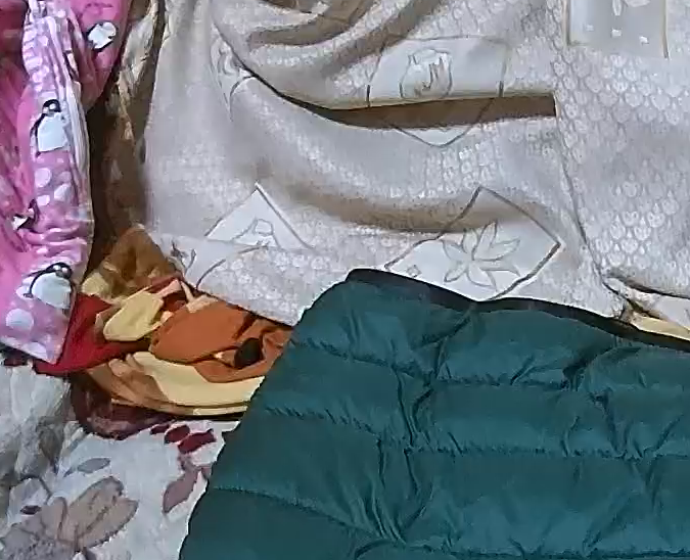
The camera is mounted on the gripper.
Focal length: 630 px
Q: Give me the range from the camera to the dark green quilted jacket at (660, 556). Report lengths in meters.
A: ~0.150 meters.
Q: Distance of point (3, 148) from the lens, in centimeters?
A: ~58.1 centimeters.
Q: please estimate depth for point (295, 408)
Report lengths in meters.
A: ~0.251 meters.
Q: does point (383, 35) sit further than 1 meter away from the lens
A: No.
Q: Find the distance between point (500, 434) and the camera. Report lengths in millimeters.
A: ~214 millimeters.
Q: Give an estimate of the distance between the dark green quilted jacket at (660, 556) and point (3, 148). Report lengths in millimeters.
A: ~664 millimeters.
